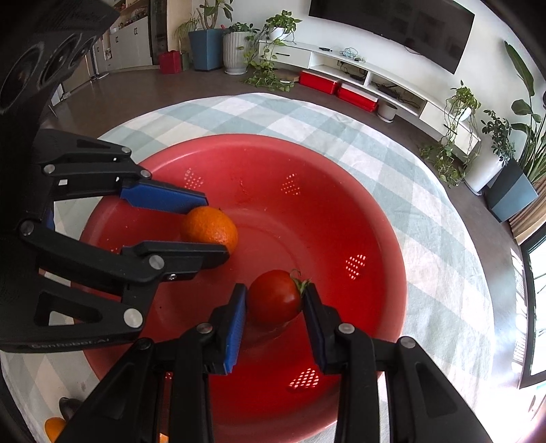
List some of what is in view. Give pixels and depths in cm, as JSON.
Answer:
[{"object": "tomato", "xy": [275, 295], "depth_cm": 10.7}]

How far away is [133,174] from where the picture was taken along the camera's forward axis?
101 mm

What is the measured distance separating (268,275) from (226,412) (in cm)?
7.7

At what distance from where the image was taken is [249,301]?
11.4 centimetres

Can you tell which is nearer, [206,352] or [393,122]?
[206,352]

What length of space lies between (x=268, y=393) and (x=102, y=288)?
0.093m

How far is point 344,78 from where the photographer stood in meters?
1.291

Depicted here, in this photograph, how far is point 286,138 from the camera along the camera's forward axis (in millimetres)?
248

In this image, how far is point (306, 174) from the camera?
0.152 metres

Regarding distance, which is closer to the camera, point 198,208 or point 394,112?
point 198,208

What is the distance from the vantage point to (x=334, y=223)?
0.481 ft

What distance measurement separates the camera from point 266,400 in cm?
8.0

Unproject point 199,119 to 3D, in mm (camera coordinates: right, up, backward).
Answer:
(-107, 171, -256)

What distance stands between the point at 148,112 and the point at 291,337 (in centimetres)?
181.4

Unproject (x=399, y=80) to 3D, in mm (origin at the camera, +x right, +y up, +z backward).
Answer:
(1002, 1245, -1087)

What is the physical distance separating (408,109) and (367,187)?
1.640 meters

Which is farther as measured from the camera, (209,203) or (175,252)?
(209,203)

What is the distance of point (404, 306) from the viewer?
9.2 centimetres
